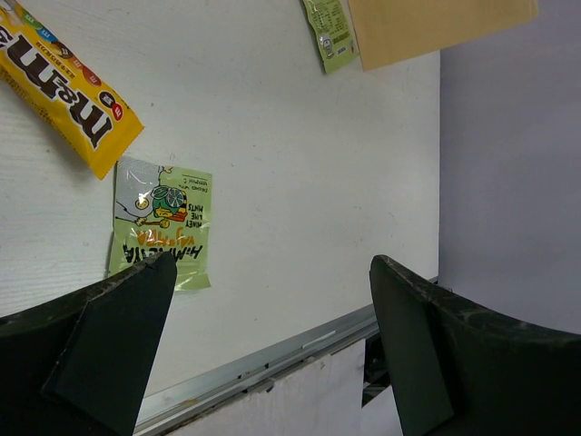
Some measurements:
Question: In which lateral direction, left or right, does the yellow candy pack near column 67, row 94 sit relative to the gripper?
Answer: Pretty sure it's left.

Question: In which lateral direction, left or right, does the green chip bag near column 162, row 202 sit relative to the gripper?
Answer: Pretty sure it's left.

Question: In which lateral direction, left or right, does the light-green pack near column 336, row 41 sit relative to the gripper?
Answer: Pretty sure it's right.

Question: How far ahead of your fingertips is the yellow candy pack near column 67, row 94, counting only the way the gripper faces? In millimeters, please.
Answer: The yellow candy pack near column 67, row 94: 121 millimeters.

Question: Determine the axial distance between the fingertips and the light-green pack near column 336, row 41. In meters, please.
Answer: Roughly 0.400 meters ahead of the tips.

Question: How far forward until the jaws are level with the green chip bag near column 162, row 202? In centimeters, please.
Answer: Still 11.7 centimeters.

